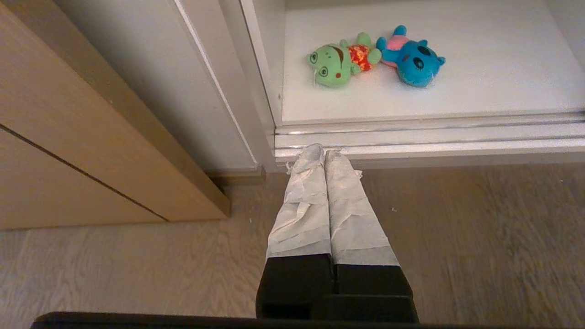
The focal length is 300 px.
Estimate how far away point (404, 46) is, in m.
0.748
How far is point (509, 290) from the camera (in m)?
0.631
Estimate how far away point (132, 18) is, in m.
0.358
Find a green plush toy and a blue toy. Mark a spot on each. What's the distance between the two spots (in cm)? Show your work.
Green plush toy: at (338, 61), depth ≈ 74.4 cm
Blue toy: at (407, 54), depth ≈ 73.1 cm
Offset across the image ≈ 16.9 cm
Depth offset = 74.4 − 73.1 = 1.3 cm
Total distance = √(offset across the image² + depth offset²) = √(16.9² + 1.3²) = 16.9 cm
